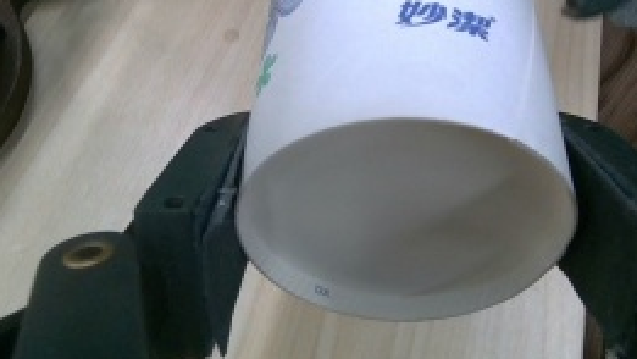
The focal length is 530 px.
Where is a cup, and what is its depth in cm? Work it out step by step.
Pixel: (406, 218)
Edge pixels: (252, 110), (542, 54)
Size in pixels = √((542 - 252)² + (110 - 54)²) = 295 px
Actual size ≈ 4.3 cm
Distance from the camera = focal length · actual size / size in pixels = 530 · 4.3 / 295 = 7.7 cm
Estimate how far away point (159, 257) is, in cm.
6.6
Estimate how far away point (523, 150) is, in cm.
6.3
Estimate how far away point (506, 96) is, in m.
0.07
